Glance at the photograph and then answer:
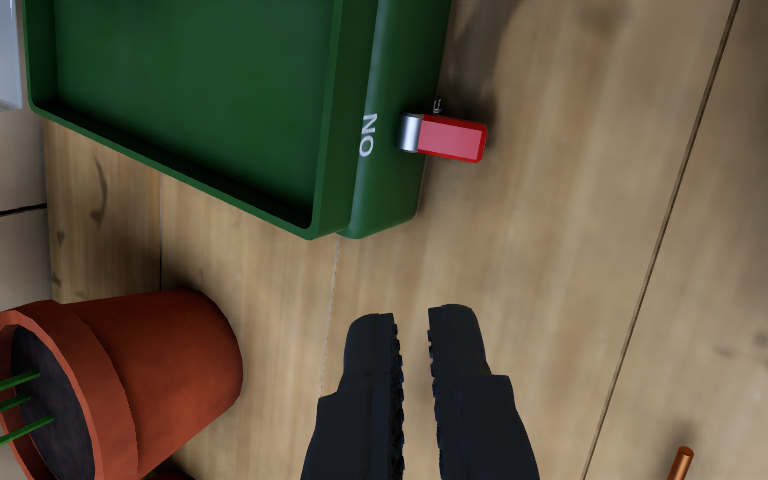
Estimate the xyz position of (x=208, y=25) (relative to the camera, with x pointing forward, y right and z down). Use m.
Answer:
(0.303, -0.079, -0.097)

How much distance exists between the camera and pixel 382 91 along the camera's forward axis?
262mm

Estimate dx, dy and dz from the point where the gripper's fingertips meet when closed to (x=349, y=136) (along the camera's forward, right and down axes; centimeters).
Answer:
(9.5, -2.1, -6.5)

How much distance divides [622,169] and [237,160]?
0.169m

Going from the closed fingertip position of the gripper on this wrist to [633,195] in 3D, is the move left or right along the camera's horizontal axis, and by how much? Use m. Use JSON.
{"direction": "right", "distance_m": 0.088}

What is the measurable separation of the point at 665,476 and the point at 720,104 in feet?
0.492

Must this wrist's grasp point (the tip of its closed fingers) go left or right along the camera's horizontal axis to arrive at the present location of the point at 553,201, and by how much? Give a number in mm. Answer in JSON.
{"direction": "right", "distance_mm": 62}

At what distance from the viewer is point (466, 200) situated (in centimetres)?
30.3

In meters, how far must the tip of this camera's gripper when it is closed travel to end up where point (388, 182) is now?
0.129

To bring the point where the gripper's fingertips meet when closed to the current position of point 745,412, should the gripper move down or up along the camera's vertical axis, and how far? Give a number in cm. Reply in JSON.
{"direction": "down", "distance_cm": 3.9}

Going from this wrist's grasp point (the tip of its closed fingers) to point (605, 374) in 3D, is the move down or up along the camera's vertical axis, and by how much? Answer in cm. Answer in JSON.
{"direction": "down", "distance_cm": 3.1}

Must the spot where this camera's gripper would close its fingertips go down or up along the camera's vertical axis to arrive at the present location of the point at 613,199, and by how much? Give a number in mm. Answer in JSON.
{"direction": "up", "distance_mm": 41}

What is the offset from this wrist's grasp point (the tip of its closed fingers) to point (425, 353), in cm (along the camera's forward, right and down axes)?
(17.2, 1.3, 3.2)

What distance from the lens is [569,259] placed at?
0.914 ft

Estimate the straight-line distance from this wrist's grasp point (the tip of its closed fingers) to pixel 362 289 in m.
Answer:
0.189

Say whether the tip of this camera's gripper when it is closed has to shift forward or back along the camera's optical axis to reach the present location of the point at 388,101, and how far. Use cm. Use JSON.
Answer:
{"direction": "forward", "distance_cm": 9.9}

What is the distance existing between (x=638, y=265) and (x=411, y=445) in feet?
0.536

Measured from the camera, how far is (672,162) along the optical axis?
245 mm

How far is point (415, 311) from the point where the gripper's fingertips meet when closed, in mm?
170

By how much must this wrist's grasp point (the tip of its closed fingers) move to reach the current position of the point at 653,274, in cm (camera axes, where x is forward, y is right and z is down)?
(9.2, 9.6, -1.2)
